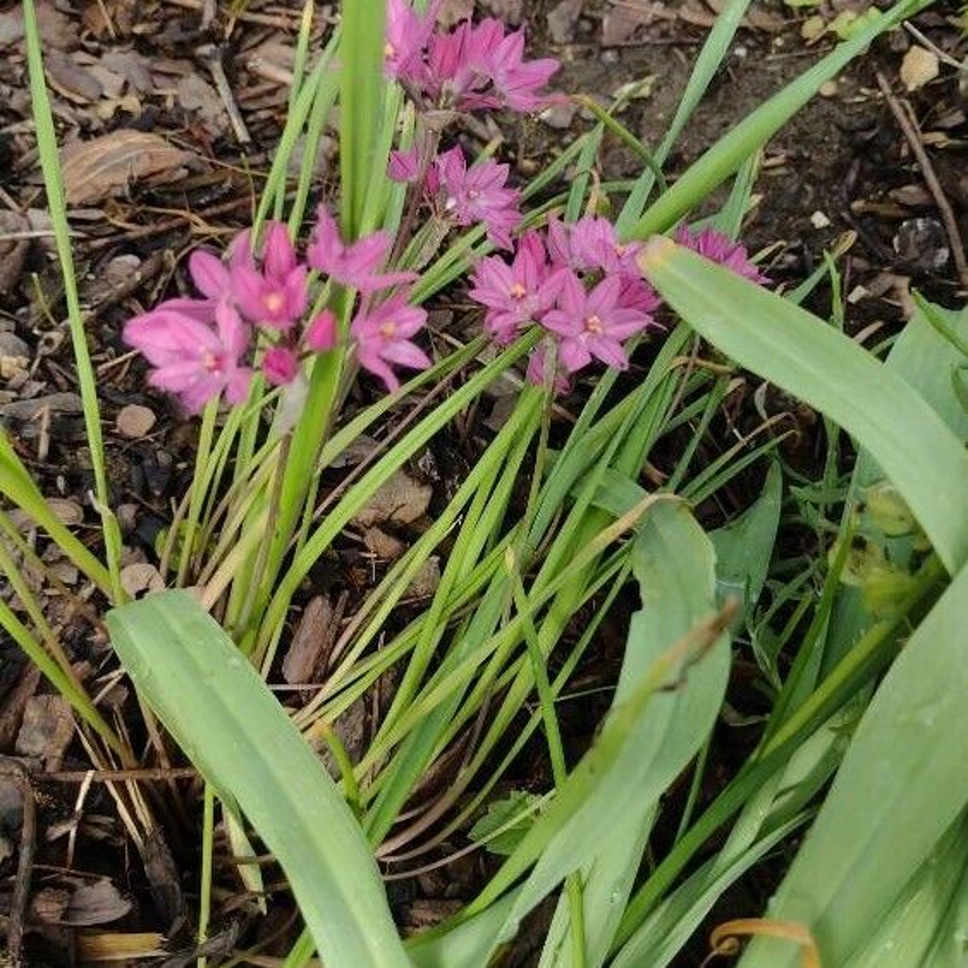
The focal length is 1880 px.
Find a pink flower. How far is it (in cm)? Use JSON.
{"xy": [193, 355], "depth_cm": 36.5}
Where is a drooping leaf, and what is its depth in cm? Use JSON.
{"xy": [882, 796], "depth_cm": 36.9}
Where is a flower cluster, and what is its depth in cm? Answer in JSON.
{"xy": [275, 317], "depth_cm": 35.5}
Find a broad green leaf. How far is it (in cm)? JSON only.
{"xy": [647, 741], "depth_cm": 36.4}
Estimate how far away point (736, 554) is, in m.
0.480
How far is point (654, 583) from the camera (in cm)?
39.1
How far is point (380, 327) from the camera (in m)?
0.375
